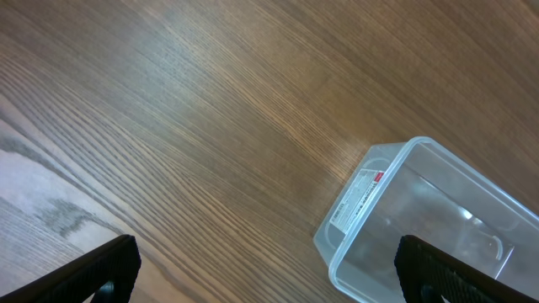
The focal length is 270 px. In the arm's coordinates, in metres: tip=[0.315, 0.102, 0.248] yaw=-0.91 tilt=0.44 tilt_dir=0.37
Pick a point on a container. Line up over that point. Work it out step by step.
Container: pixel (416, 194)
Where the gripper would land: (242, 171)
Gap right in the picture ≈ 0.250 m
Gap up in the picture ≈ -0.034 m
Picture right, in the arm's axes = (cos(yaw), sin(yaw)) = (cos(-0.91), sin(-0.91)) = (0.614, -0.790)
Picture up, in the arm's axes = (-sin(yaw), cos(yaw)) = (0.790, 0.614)
Move = gap right · picture right + gap up · picture up = 0.250 · (0.614, -0.790) + (-0.034) · (0.790, 0.614) = (0.127, -0.218) m
Goal = tip + move = (0.315, 0.102) + (0.127, -0.218) = (0.442, -0.116) m
Length of the move = √(0.127² + (-0.218)²) = 0.252 m
Lined up to begin with (within 0.02 m)? 0.252 ≥ 0.02, so no
